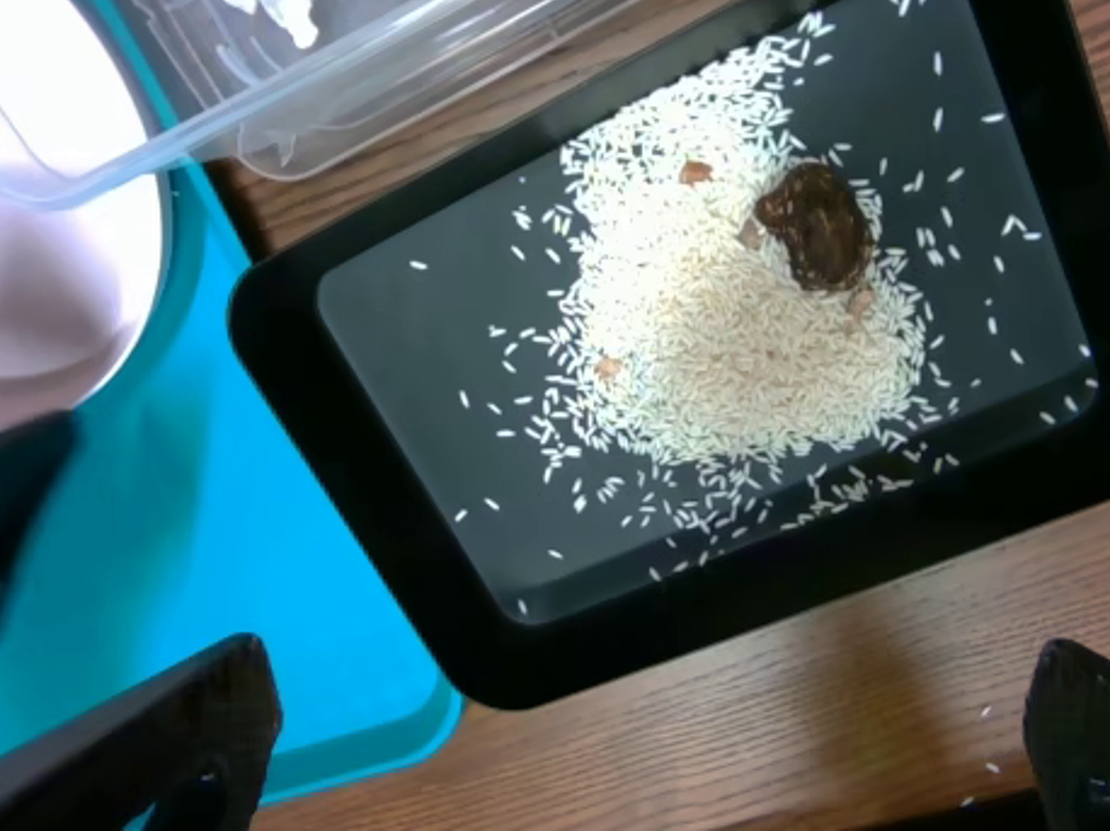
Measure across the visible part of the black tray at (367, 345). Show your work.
True size ~ 19.7 cm
Edge pixels: (613, 72), (811, 603)
Size in the image = sqrt((811 - 613)**2 + (603 - 72)**2) = 567 px
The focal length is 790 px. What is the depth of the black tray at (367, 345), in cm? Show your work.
Distance from the camera = focal length * true size / size in the image = 790 * 19.7 / 567 = 27.4 cm
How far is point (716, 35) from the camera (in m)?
0.245
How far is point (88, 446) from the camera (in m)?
0.320
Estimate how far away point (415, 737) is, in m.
0.342
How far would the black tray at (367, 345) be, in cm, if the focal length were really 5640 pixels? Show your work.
Distance from the camera = focal length * true size / size in the image = 5640 * 19.7 / 567 = 196.0 cm
